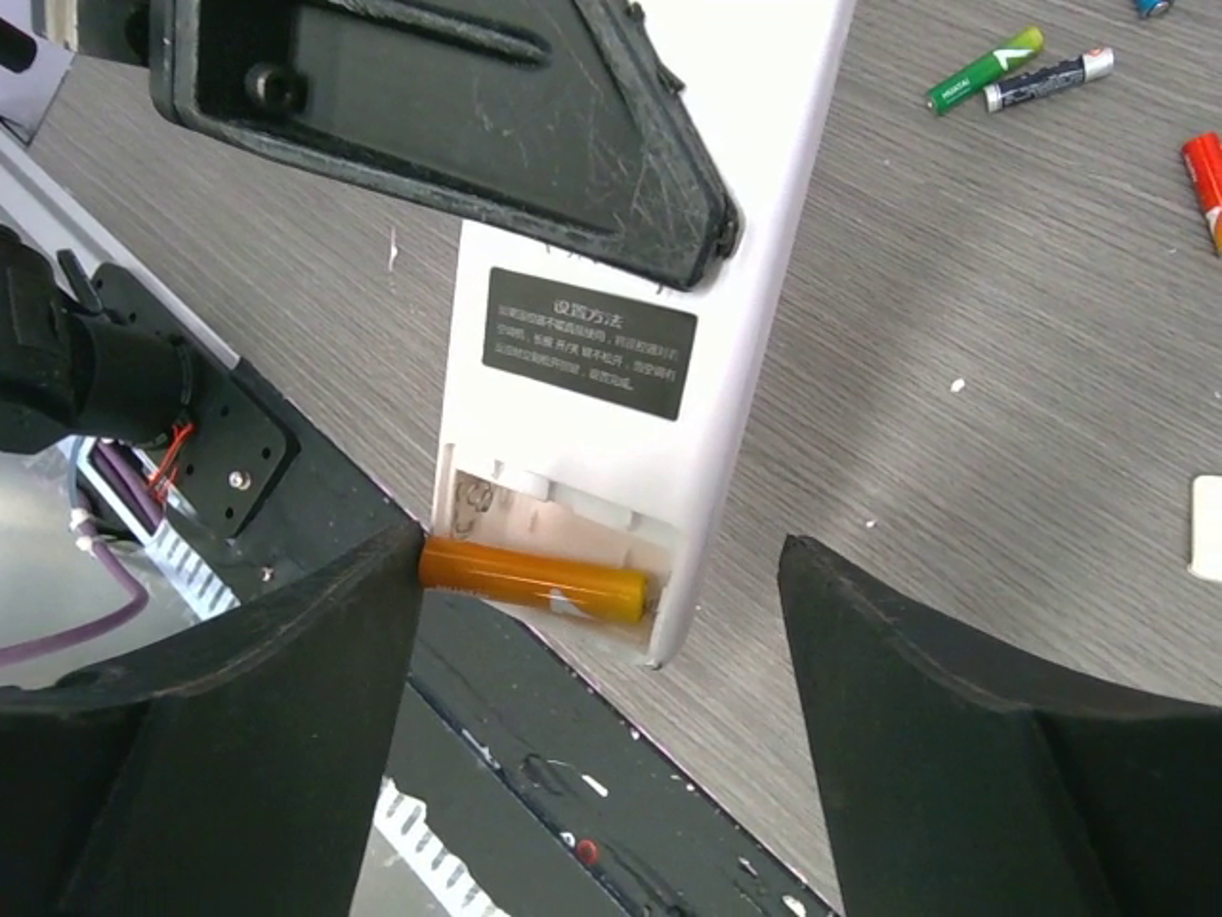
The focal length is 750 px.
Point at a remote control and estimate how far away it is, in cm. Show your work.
Position in the image: (631, 325)
Opposite edges: (461, 258), (765, 338)
Span in pixels = √((765 − 461)² + (338 − 258)²) = 314 px
Actual span ≈ 5.1 cm
Distance from the camera = focal length × actual span ÷ span in pixels = 750 × 5.1 ÷ 314 = 12.2 cm
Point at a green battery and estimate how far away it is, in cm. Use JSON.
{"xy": [984, 73], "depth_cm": 27.9}
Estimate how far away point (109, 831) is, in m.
0.06
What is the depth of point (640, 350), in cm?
11.4
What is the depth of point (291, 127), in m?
0.11
